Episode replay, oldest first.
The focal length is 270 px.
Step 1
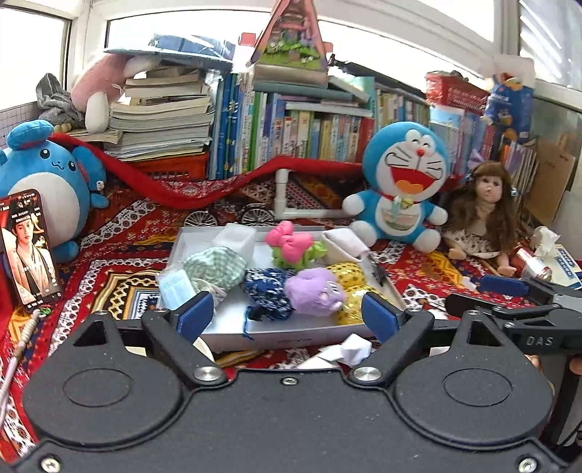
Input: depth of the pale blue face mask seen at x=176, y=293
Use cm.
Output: 28.4 centimetres
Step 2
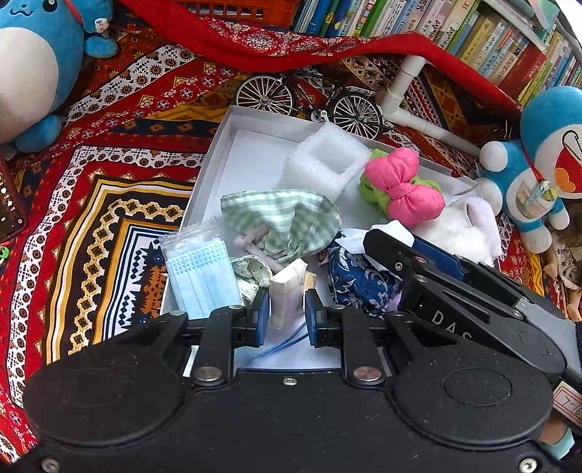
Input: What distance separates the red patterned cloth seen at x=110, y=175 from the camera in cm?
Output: 20.7 centimetres
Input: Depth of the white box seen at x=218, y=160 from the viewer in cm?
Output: 21.6 centimetres
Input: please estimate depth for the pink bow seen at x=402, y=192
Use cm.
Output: 19.7 centimetres
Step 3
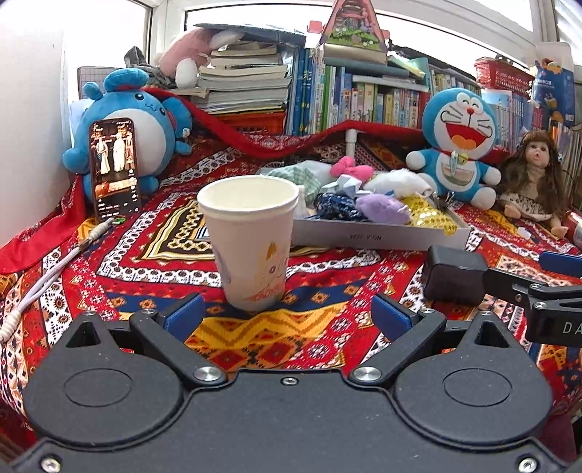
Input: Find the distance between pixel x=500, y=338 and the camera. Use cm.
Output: 6.6 centimetres
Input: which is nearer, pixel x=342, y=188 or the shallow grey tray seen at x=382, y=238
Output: The shallow grey tray seen at x=382, y=238
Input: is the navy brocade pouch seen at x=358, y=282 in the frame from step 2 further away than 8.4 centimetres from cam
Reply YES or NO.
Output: YES
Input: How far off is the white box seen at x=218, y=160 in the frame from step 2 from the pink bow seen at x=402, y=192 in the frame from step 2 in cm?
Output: 15.0 centimetres
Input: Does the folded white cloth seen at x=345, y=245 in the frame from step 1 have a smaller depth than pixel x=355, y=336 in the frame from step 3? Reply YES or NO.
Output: NO
